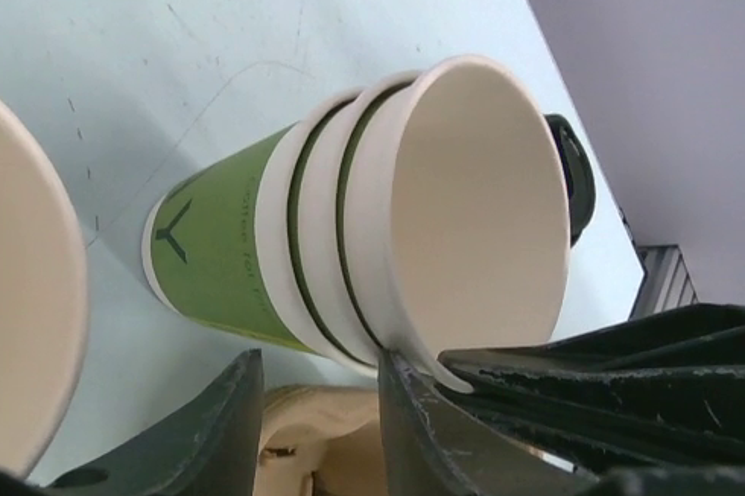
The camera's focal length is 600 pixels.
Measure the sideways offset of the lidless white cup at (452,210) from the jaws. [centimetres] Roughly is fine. right 5 centimetres
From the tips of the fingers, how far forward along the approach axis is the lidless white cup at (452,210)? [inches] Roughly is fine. approximately 3 inches
